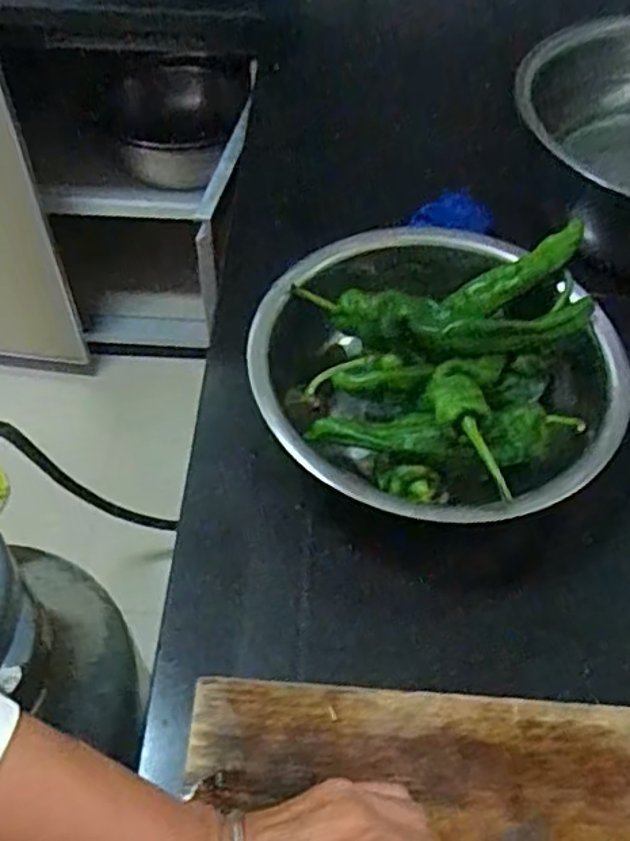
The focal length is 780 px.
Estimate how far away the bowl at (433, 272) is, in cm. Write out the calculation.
Edges: (247, 376), (629, 376)
Real size ≈ 28.3 cm
Apparent size = 629 - 247 = 382 px
Depth = focal length · real size / apparent size = 780 · 28.3 / 382 = 57.8 cm
